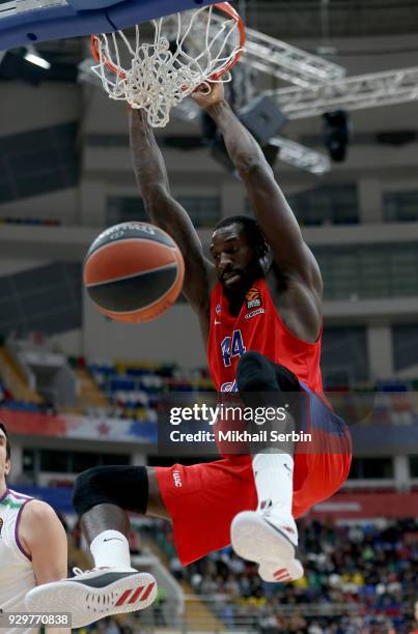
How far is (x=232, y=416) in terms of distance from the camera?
4113 mm

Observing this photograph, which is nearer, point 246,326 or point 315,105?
point 246,326

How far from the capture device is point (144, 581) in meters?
3.58

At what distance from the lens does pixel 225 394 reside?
424cm

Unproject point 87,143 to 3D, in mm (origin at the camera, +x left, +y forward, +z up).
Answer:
(3323, 27203, 4758)

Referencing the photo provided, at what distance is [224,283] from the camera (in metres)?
4.41

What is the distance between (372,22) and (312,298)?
23.7 meters

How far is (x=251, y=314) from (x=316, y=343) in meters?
0.32

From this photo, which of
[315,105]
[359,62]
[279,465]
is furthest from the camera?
[359,62]

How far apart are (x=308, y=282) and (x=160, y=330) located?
2309 centimetres

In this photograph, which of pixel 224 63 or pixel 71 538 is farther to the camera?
pixel 71 538

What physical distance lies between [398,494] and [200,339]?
7050mm

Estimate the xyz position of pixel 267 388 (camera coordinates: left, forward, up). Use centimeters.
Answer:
(-22, 368, -27)

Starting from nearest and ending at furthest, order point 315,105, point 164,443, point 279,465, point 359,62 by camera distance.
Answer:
point 279,465 → point 164,443 → point 315,105 → point 359,62

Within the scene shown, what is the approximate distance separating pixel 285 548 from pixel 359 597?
15.9 metres

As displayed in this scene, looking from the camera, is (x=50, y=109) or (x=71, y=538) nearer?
(x=71, y=538)

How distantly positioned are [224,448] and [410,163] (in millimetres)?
24399

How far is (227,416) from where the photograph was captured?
416 cm

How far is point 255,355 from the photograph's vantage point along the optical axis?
378 centimetres

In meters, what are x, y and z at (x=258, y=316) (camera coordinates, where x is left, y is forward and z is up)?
(-0.21, 4.25, 0.00)

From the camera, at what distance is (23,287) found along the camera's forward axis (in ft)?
88.4

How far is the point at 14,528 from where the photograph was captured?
13.2 feet

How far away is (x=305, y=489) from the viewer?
13.3ft
